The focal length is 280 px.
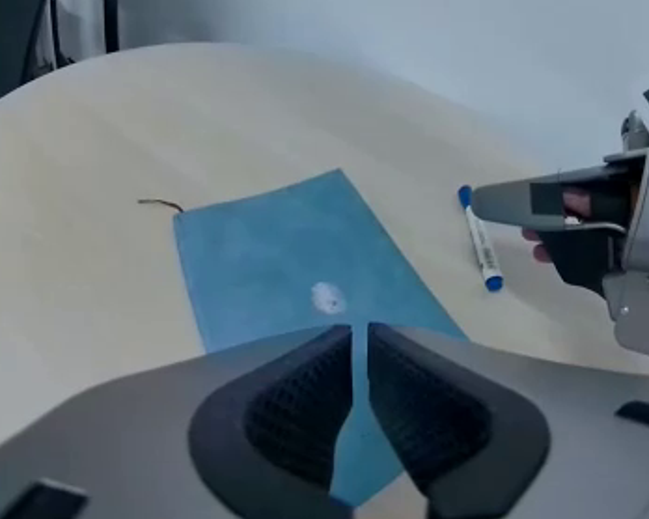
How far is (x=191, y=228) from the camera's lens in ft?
0.707

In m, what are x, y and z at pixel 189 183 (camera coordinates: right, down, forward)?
(-0.128, -0.066, 0.249)

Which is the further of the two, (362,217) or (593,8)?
(593,8)

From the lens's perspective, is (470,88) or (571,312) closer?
(571,312)

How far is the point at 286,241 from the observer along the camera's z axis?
22.4 centimetres

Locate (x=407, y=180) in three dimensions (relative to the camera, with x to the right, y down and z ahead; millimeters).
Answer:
(103, -97, 329)

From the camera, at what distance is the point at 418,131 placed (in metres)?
0.439

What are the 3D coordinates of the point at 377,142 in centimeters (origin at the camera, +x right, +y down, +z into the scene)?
(7.6, -16.8, 37.7)

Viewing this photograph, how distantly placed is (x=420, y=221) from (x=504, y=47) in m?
0.617

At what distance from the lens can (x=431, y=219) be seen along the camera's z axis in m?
0.291

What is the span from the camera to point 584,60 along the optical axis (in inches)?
15.48

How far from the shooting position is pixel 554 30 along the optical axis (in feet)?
1.274

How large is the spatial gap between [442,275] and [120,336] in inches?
9.80

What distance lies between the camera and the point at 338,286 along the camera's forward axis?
0.683 ft

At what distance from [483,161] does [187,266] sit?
0.473m

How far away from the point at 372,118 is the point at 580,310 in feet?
1.362

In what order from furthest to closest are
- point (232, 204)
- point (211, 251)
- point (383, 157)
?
point (383, 157)
point (232, 204)
point (211, 251)

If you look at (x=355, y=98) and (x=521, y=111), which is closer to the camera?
(x=355, y=98)

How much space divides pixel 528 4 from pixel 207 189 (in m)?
0.799

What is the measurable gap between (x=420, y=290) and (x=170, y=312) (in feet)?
0.595

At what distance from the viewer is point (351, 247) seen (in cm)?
23.1

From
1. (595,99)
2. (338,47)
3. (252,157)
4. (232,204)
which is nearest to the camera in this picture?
(232,204)

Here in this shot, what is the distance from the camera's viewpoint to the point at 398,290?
0.217 m
